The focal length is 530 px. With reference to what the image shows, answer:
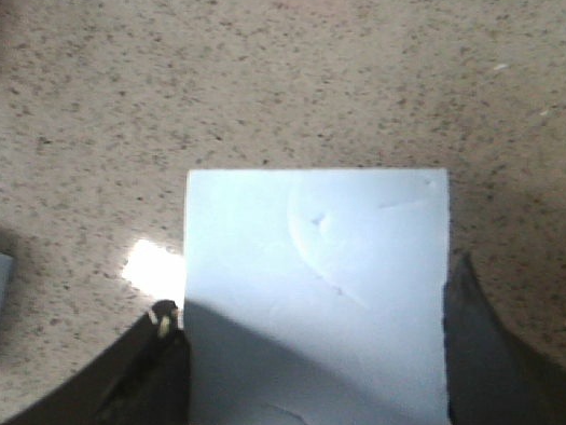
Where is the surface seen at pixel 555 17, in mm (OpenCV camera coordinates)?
(122, -87, 232)

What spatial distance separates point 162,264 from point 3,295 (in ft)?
0.277

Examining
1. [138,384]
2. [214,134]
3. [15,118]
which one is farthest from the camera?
[15,118]

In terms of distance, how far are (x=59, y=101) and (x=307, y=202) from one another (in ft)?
0.670

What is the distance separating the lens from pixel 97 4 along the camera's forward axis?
0.900 ft

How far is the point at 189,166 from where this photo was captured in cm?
26.0

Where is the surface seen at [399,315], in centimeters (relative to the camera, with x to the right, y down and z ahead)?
(2.5, 2.2, 11.3)

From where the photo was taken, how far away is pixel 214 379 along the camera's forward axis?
116 mm

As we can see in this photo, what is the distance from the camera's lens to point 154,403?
97mm

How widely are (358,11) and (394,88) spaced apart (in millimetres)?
42

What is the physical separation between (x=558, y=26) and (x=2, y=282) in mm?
289

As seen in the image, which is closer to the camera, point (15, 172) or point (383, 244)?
point (383, 244)

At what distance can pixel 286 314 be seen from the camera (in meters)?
0.116

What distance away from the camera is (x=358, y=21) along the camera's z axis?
24.9 cm

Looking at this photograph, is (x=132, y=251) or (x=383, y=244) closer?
(x=383, y=244)

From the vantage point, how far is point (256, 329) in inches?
4.58

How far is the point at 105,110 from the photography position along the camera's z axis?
0.270 meters

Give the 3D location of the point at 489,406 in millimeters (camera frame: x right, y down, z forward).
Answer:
(35, 32, 90)

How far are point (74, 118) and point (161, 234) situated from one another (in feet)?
0.248

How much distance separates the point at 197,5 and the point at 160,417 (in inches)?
8.56

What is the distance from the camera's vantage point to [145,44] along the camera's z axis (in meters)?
0.268

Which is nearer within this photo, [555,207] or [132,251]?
[555,207]

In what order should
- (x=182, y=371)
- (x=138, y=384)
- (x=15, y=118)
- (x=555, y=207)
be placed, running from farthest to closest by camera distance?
(x=15, y=118), (x=555, y=207), (x=182, y=371), (x=138, y=384)
